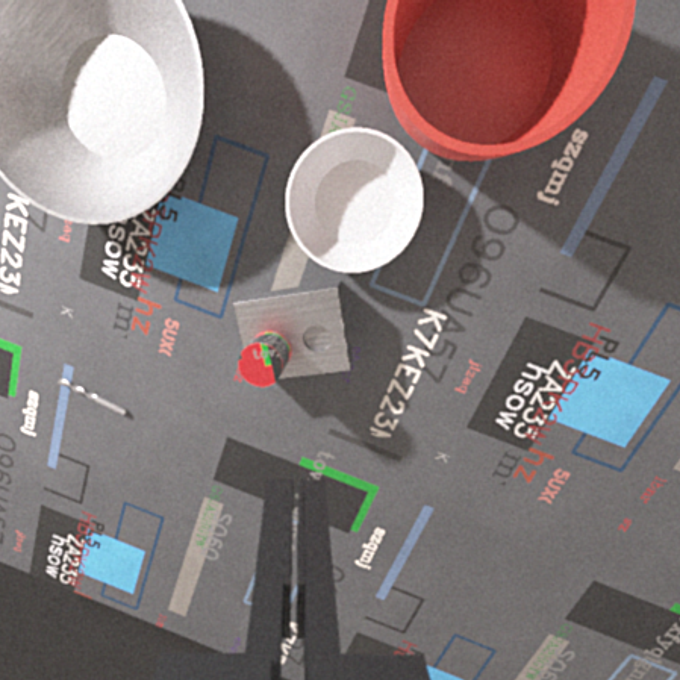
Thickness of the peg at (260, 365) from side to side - 1.2 inches
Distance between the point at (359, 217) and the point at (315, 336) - 3.4 inches
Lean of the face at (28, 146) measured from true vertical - 45°
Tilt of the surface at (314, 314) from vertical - 90°
